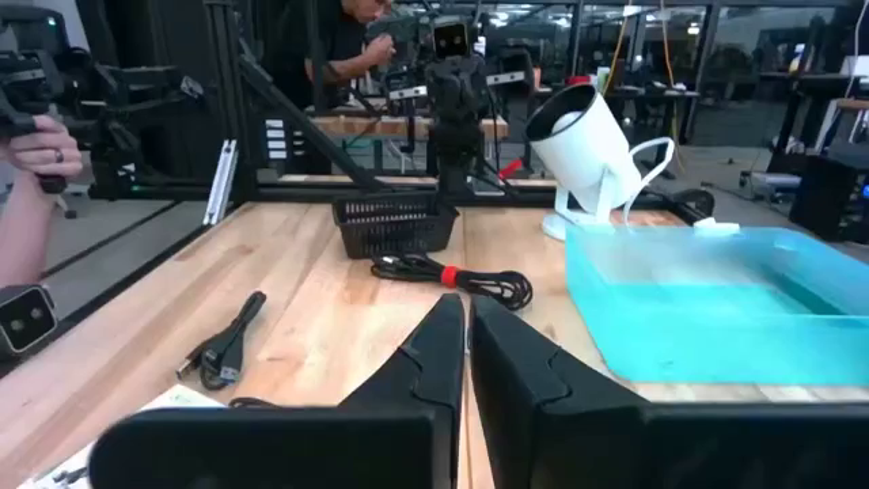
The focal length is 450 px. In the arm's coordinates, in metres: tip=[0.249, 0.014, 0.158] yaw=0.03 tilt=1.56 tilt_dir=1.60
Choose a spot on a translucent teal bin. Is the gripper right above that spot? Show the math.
Translucent teal bin: at (731, 330)
Going straight down, the gripper lands: below the image
Offset right in the image ≈ 0.209 m
Offset up in the image ≈ 0.185 m
Image right, in the arm's axes = (cos(yaw), sin(yaw)) = (cos(0.03), sin(0.03)) = (1.000, 0.030)
Image up, in the arm's axes = (-sin(yaw), cos(yaw)) = (-0.030, 1.000)
Move = offset right × image right + offset up × image up = 0.209 × (1.000, 0.030) + 0.185 × (-0.030, 1.000) = (0.203, 0.191) m
Target = tip + move = (0.249, 0.014) + (0.203, 0.191) = (0.452, 0.205) m
Length of the move = √(0.203² + 0.191²) = 0.279 m
Lined up (within 0.02 m)? 0.279 ≥ 0.02, so no
